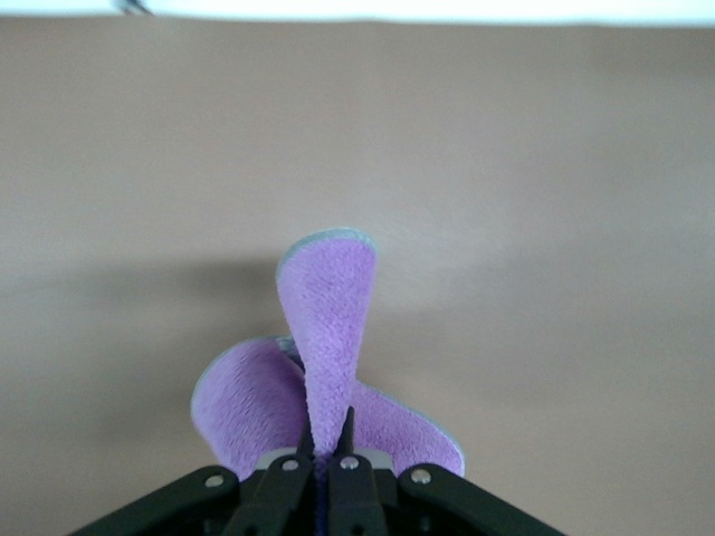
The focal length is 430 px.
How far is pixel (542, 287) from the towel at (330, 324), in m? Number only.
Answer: 0.275
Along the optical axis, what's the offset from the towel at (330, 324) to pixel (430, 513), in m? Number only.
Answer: -0.057
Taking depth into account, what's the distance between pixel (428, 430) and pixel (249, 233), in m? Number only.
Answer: 0.242
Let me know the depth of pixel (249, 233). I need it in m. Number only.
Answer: 0.352
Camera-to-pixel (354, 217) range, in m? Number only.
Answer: 0.359
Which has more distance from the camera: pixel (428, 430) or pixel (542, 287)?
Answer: pixel (542, 287)
